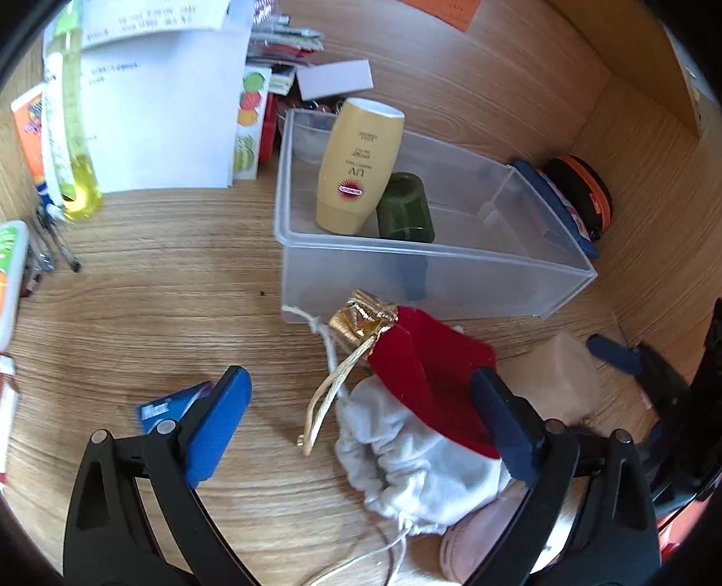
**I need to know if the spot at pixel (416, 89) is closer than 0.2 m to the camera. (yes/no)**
No

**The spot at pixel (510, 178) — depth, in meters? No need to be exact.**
0.27 m

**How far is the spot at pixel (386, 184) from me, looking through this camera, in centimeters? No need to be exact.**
19 cm

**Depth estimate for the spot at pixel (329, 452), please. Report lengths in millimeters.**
124 mm

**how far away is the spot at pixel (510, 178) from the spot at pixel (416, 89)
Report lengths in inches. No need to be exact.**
7 in

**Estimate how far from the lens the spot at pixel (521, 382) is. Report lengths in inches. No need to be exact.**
5 in

